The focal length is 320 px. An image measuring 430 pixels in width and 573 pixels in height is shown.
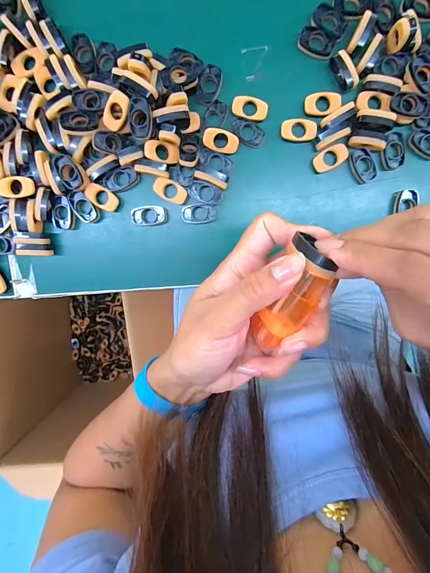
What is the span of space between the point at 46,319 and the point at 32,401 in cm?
21.4

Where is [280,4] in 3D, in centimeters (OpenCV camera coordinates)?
(6.0, -25.9, 28.1)

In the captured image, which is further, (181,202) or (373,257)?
(181,202)

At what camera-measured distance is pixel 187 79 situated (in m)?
0.277

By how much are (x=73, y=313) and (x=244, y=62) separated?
3.092ft

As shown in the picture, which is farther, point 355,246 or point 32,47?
point 32,47

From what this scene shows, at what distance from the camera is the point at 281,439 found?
0.672 feet

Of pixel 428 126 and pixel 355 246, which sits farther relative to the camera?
pixel 428 126

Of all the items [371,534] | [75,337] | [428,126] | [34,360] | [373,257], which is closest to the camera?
[373,257]

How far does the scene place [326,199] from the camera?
0.304m

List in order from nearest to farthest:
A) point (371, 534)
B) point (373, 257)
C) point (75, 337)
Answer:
1. point (373, 257)
2. point (371, 534)
3. point (75, 337)

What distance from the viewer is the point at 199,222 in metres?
0.317

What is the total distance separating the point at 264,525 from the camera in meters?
0.171

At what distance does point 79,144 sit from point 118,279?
132mm

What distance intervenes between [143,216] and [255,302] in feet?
0.640

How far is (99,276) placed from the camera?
0.335 metres

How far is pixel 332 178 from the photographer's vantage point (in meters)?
0.298

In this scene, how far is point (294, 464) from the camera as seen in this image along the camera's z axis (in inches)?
7.63

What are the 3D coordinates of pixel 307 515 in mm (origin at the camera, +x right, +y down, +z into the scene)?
(51, 125, 175)

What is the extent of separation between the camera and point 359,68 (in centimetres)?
27.1

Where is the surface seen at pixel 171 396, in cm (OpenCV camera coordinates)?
(-3.0, 7.6, 22.6)

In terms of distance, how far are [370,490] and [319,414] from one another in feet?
0.160

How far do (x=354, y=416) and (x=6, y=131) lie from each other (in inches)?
14.75
